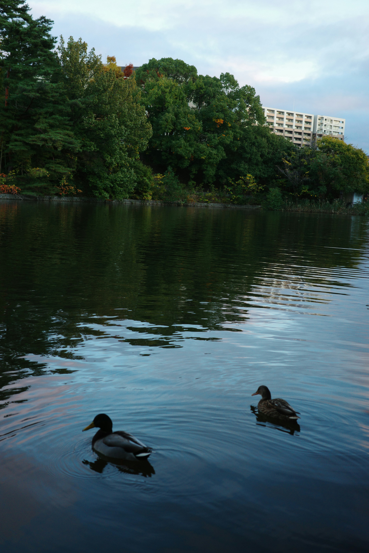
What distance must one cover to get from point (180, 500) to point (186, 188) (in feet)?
193

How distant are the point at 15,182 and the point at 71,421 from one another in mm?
39922

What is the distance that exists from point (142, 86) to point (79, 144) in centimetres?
2358

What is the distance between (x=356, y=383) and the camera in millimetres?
5559

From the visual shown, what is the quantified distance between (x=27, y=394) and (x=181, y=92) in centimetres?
5922

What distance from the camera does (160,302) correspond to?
364 inches

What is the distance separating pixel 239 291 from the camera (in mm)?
10703

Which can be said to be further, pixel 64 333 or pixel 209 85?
pixel 209 85

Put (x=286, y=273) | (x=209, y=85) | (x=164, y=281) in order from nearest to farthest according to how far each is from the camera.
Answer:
(x=164, y=281) → (x=286, y=273) → (x=209, y=85)

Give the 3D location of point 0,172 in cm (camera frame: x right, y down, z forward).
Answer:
(-1641, -931, 4103)

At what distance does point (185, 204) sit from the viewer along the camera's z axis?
5719cm

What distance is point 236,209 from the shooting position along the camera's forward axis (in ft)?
195

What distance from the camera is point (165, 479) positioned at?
349 cm

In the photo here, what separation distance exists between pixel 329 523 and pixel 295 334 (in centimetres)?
466

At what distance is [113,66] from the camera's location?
54344mm

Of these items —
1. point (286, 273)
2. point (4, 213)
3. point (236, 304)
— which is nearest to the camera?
point (236, 304)

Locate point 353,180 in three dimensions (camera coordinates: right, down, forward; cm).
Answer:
(2275, -1290, 6203)

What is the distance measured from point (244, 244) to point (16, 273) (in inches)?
442

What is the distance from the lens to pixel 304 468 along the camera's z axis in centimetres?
371

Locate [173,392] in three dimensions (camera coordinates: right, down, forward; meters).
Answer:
(-0.12, 1.27, 5.02)

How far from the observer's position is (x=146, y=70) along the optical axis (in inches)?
2479

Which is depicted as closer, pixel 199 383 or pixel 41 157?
pixel 199 383

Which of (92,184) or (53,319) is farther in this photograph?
(92,184)
